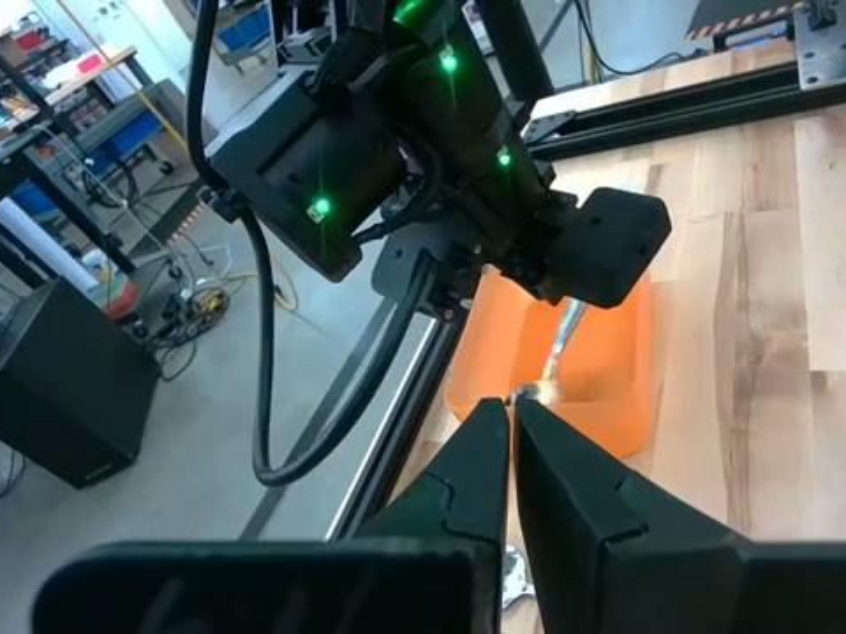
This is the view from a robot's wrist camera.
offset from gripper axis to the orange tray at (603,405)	right by 0.07 m, then down by 0.10 m
